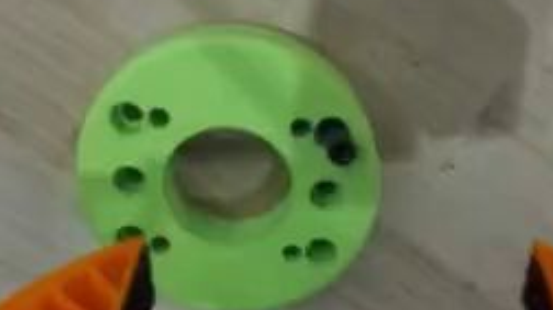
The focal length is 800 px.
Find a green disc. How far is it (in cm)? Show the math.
Position in the image: (233, 80)
Edge pixels: (127, 63), (336, 273)
Size in the image = sqrt((336 - 127)^2 + (273 - 63)^2) = 296 px
True size ≈ 8.7 cm
Depth = focal length * true size / size in the image = 800 * 8.7 / 296 = 23.5 cm
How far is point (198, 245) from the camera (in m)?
0.245
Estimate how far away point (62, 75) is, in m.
0.239
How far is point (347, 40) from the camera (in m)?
0.235
